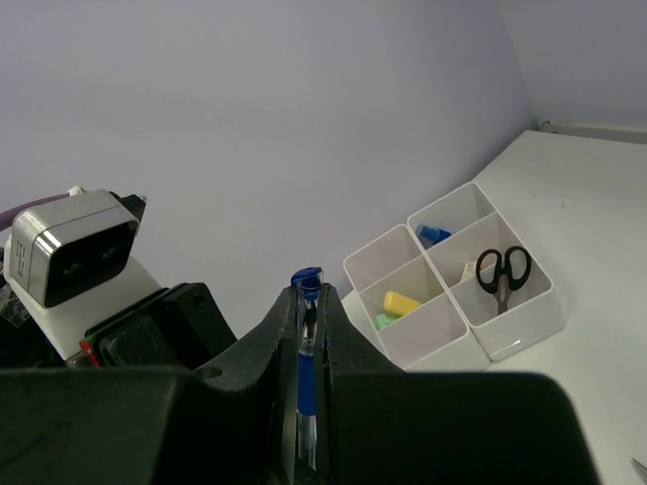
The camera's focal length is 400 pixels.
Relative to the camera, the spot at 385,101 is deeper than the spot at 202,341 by 42.3 centimetres.
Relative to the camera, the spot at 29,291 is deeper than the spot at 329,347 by 7.9 centimetres.
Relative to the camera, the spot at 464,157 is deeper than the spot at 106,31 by 26.2 centimetres.
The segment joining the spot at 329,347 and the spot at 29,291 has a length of 14.9 centimetres.
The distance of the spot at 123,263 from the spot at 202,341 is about 5.6 centimetres.
